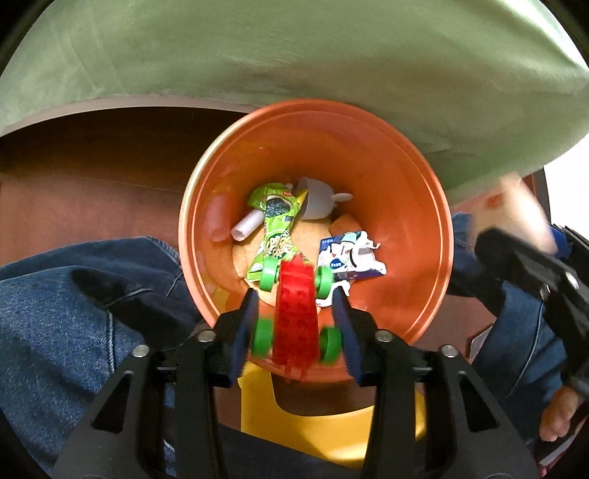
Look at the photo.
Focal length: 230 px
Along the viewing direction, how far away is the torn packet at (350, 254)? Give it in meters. Approximately 0.280 meters.
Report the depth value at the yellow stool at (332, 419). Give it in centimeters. Approximately 21.1 centimeters.
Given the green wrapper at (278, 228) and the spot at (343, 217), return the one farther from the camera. The spot at (343, 217), I'd say.
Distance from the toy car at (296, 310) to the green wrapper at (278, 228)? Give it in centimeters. Roughly 16.2 centimeters in a straight line.
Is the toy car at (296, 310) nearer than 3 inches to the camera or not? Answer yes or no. No.
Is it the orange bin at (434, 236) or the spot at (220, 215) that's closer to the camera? The orange bin at (434, 236) sits closer.
